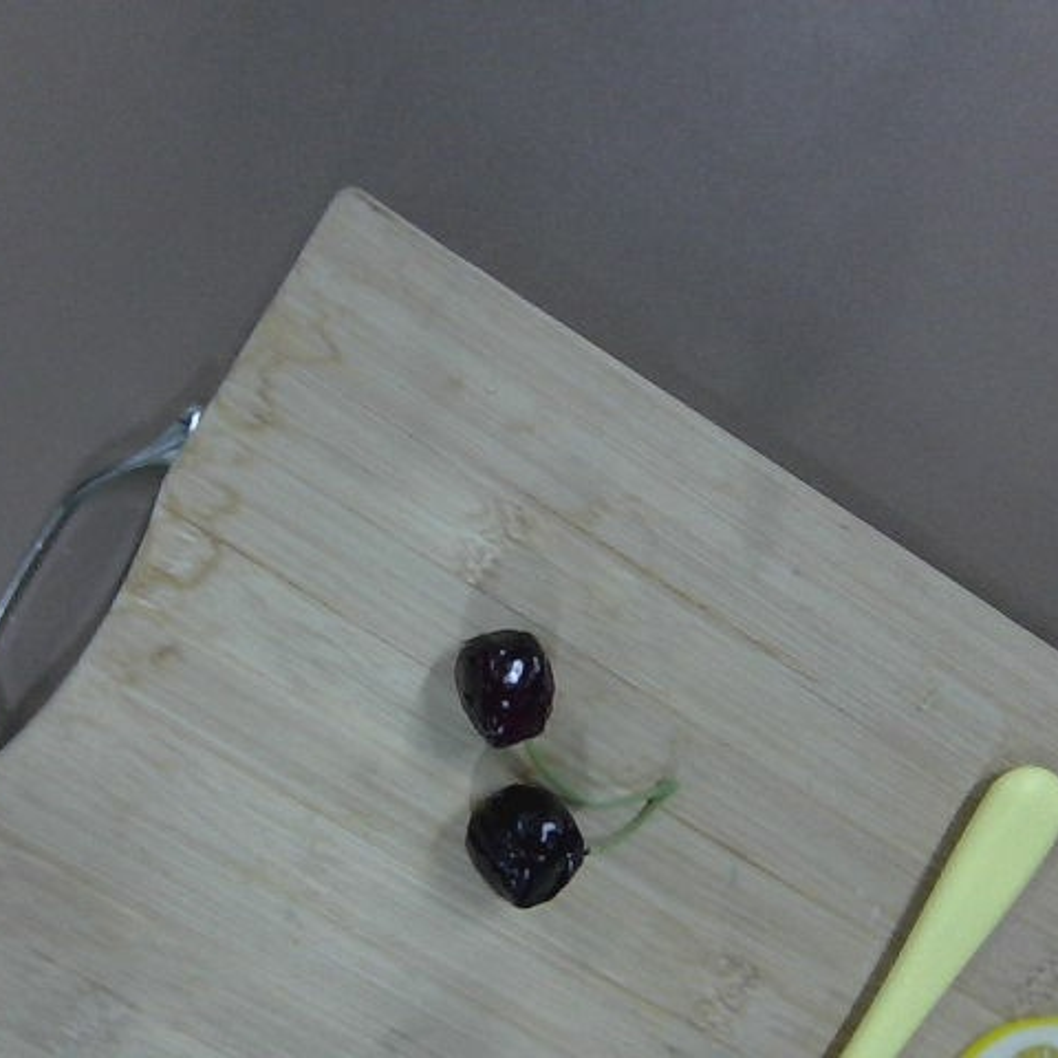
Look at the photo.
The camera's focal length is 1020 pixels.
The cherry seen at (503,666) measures 0.021 m across.
